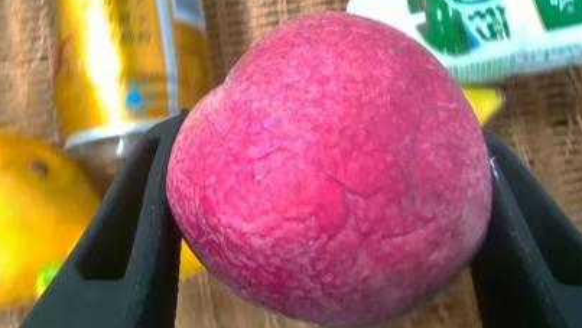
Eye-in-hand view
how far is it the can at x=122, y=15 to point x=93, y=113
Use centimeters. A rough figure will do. 4 cm.
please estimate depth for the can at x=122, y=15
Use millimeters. 166 mm.
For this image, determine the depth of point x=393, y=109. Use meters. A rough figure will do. 0.08 m.
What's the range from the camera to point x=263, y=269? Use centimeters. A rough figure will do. 8 cm.
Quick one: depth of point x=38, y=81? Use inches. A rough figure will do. 9 in.
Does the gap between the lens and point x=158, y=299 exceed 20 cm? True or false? False.
